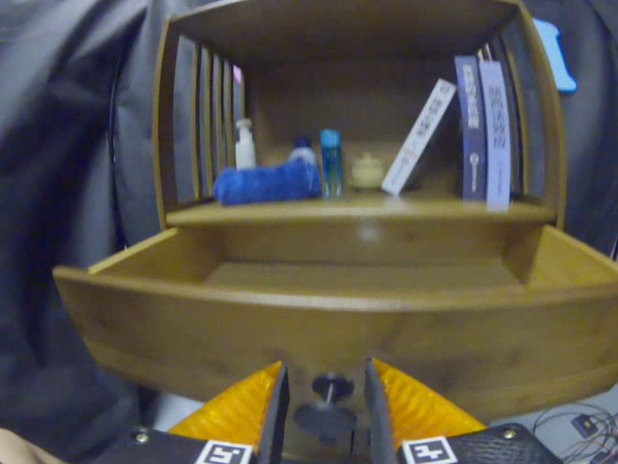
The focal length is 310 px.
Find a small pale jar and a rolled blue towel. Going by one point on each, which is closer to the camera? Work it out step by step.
Small pale jar: pixel (367, 171), depth: about 56.1 cm
Rolled blue towel: pixel (265, 182), depth: about 44.3 cm
Compare the depths: 44.3 < 56.1
Closer to the camera: rolled blue towel
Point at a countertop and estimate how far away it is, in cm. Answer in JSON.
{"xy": [368, 210], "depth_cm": 36.2}
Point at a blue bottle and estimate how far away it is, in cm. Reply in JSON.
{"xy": [331, 164], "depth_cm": 58.7}
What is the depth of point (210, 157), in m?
0.501
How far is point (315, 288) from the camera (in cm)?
41.6
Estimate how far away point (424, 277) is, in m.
0.417
